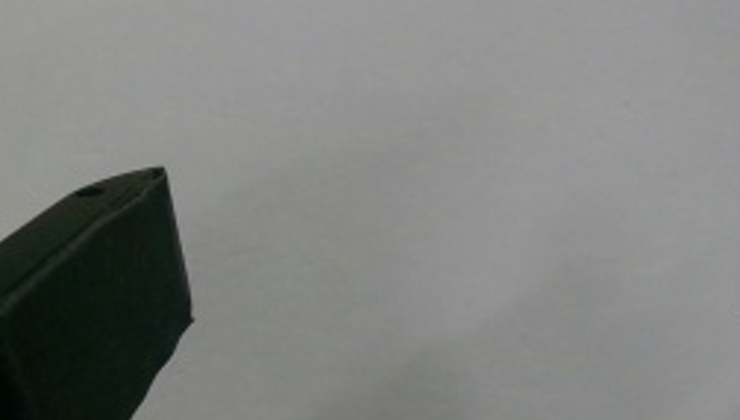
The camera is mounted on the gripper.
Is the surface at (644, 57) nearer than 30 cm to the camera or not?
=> Yes
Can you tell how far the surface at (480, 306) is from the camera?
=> Roughly 15.3 cm
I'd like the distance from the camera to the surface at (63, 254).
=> Roughly 7.1 cm
